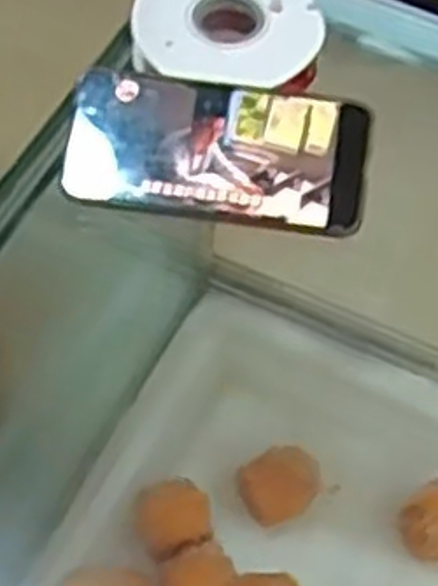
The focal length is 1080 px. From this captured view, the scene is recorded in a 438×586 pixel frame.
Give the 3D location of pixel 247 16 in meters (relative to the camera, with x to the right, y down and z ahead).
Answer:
(0.017, -0.156, 0.645)

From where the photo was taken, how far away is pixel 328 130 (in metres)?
0.597

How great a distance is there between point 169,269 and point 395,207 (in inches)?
37.87

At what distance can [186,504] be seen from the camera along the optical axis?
2.641ft

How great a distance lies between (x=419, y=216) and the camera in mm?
1784

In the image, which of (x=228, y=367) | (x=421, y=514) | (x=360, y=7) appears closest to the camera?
(x=360, y=7)

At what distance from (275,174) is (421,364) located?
0.394m

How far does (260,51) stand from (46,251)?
276 millimetres

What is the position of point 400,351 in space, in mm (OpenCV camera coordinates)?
(159, 52, 944)

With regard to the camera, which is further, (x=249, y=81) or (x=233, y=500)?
(x=233, y=500)

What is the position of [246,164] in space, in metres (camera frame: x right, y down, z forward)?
(0.015, -0.068, 0.591)

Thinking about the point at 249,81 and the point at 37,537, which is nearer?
the point at 249,81

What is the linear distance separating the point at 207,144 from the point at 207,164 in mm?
11

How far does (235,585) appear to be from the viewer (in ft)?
2.523

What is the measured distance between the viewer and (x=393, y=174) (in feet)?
5.837

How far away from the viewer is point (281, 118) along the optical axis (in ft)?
1.966

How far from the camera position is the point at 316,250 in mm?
1785

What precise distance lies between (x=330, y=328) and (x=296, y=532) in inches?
7.50

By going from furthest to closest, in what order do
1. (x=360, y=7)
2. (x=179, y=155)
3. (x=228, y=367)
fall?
1. (x=228, y=367)
2. (x=360, y=7)
3. (x=179, y=155)

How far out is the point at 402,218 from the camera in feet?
5.879

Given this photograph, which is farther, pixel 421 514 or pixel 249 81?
pixel 421 514

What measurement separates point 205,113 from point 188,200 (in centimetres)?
5.1

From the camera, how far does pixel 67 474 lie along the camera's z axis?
85.8cm
